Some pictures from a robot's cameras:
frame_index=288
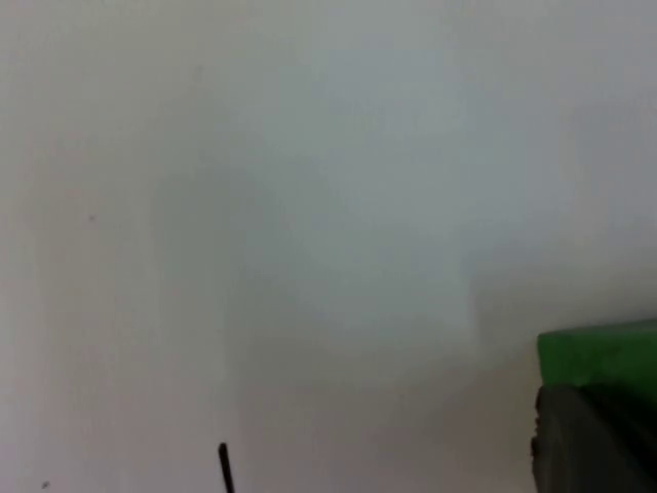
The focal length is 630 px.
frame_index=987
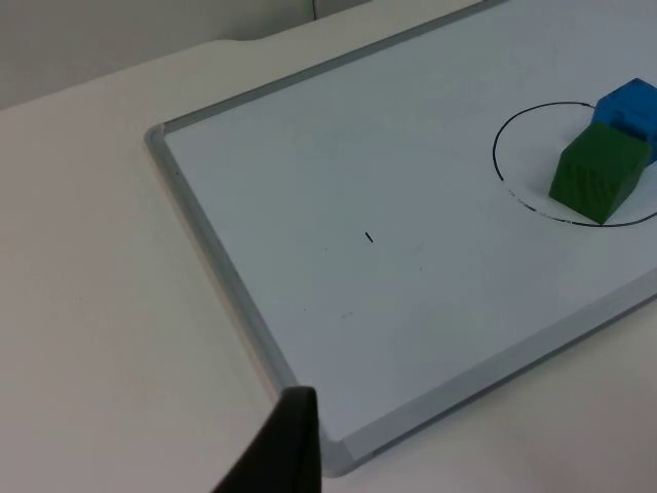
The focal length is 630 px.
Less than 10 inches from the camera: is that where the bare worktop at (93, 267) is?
No.
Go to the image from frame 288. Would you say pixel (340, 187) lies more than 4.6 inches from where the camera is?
Yes.
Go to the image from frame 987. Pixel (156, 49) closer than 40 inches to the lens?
Yes.
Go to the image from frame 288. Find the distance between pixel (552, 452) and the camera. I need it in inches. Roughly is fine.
Approx. 4 inches.
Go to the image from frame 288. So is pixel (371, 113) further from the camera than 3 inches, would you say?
Yes.
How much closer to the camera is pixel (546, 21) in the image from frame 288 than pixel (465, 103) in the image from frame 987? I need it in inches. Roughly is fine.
17 inches.
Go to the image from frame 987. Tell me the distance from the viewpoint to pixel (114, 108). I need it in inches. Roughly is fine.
Approx. 26 inches.
